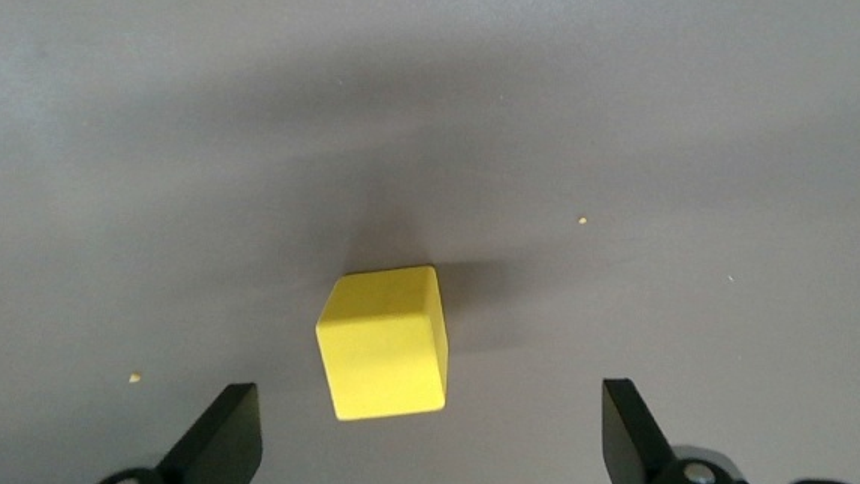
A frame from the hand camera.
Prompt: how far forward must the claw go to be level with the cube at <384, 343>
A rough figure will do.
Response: 8 cm

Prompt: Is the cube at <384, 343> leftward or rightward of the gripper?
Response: left

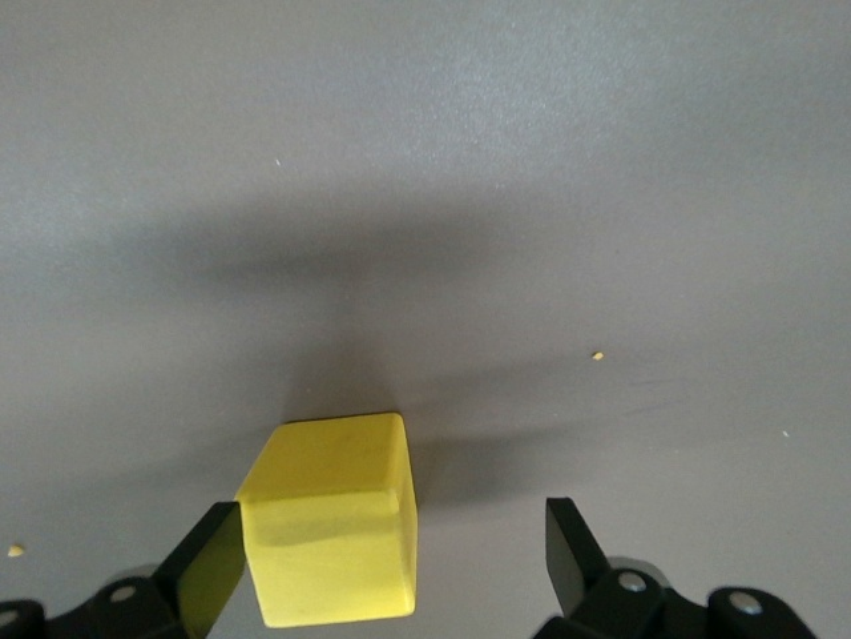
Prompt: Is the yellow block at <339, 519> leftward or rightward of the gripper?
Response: left

